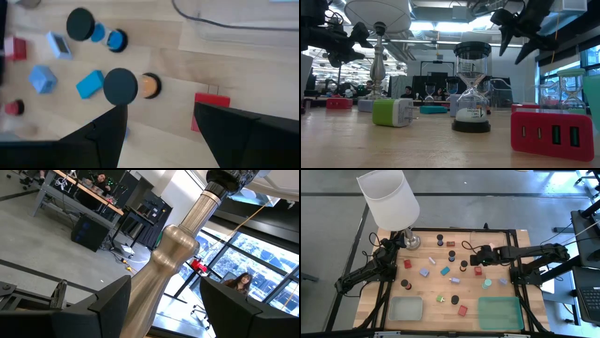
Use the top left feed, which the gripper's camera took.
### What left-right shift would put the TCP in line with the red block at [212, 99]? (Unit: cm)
right by 7.6

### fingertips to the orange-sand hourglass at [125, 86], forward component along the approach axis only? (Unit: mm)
69

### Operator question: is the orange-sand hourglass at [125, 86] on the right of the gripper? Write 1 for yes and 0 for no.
0

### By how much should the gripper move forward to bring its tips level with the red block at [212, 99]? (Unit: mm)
90

